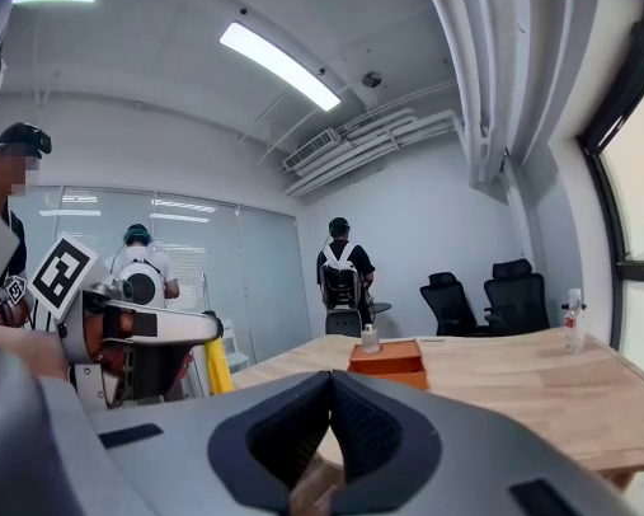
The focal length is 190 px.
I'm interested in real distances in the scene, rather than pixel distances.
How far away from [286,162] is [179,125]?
5.211 ft

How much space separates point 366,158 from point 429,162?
83.6 cm

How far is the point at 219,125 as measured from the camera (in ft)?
7.987

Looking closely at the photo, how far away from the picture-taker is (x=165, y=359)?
0.446 feet

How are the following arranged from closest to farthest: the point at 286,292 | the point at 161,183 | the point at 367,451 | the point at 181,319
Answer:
the point at 367,451 < the point at 181,319 < the point at 161,183 < the point at 286,292

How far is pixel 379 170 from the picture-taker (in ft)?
8.690

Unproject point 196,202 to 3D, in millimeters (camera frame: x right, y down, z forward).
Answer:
(-1562, -712, 2143)

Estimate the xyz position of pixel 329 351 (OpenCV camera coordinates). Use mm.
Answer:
(36, 468, 891)

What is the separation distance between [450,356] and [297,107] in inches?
120.39

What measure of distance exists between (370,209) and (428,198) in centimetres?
82.1

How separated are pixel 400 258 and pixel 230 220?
2323 mm

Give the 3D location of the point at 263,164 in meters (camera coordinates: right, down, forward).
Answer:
(-0.961, -1.547, 2.977)

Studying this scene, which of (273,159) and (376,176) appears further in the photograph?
(273,159)

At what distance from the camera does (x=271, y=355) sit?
2463mm

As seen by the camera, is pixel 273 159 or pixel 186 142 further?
pixel 273 159

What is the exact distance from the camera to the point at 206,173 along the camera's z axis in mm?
2261

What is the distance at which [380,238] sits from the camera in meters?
2.588

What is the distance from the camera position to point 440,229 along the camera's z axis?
2.096m

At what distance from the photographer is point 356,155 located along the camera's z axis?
2.474 metres

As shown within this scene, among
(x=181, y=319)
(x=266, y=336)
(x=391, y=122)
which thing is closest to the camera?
(x=181, y=319)

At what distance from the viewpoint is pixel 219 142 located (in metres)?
2.433

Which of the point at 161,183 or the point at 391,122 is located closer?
the point at 161,183

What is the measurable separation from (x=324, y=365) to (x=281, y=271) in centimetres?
229.5
